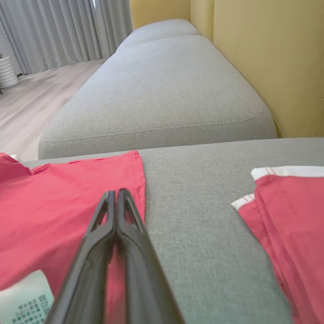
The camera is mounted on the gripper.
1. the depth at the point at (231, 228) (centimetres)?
20.4cm
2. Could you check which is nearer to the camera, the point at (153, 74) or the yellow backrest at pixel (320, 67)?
The yellow backrest at pixel (320, 67)
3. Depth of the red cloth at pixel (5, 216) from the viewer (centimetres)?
21.8cm
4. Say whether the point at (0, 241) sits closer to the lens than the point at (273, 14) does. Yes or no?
Yes
